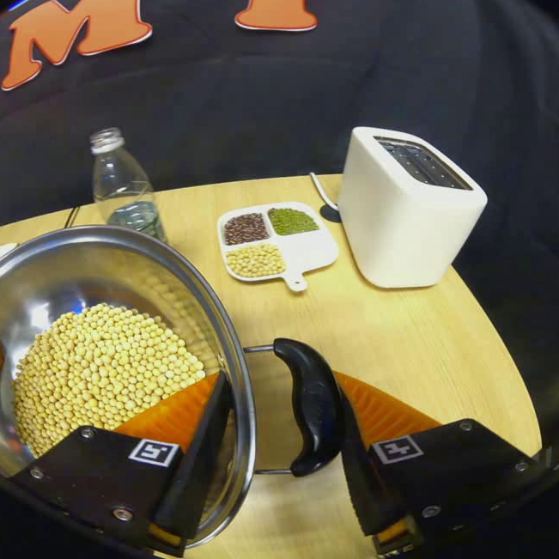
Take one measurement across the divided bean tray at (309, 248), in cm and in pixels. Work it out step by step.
Physical size ≈ 13.8 cm
Opposite edges: (220, 254), (334, 242)
Size in pixels = √((334 - 220)² + (254 - 242)²) = 115 px
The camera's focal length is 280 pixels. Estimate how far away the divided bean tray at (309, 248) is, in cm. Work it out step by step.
Depth = focal length · physical size / size in pixels = 280 · 13.8 / 115 = 33.6 cm
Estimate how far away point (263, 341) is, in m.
0.246
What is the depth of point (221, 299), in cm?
28.4
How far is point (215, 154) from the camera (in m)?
0.489
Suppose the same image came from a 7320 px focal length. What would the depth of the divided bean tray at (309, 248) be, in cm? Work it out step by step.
Depth = focal length · physical size / size in pixels = 7320 · 13.8 / 115 = 878.4 cm
